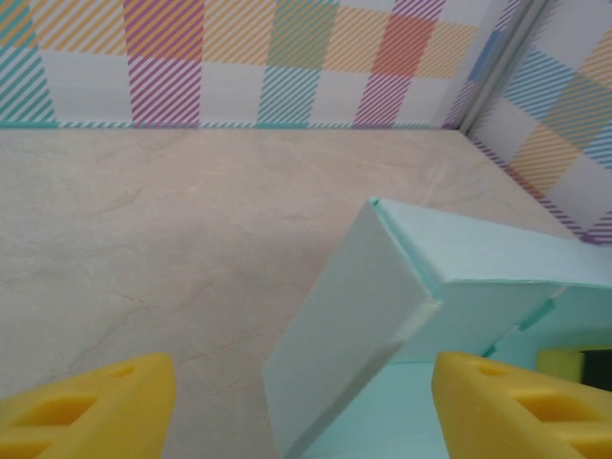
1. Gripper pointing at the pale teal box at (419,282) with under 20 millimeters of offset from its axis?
No
